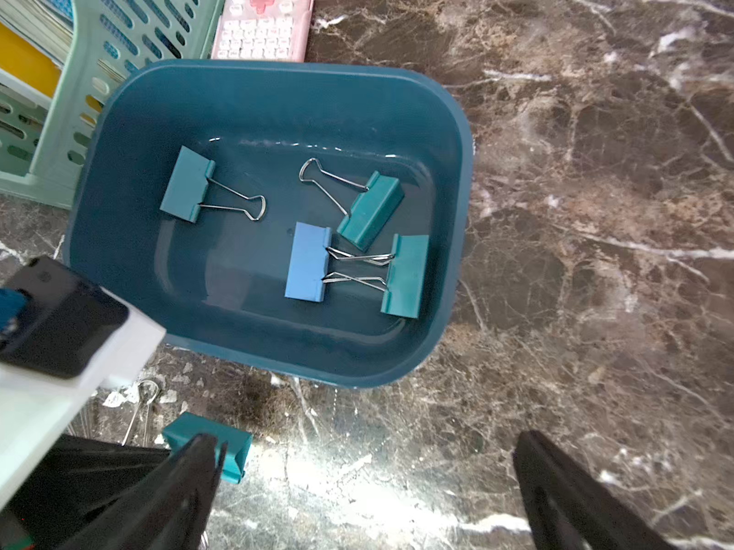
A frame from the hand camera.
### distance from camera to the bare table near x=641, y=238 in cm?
20.2 cm

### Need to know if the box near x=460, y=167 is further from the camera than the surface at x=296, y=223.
no

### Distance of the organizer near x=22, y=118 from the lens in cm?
23.1 cm

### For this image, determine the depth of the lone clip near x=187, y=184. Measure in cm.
24.5 cm

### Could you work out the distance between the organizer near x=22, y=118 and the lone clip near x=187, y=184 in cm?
12.7 cm

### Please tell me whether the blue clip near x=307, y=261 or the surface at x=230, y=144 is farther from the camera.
the surface at x=230, y=144

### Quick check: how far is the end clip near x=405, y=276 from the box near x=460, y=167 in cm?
7.0 cm

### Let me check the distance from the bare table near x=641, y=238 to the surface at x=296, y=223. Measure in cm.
23.6 cm

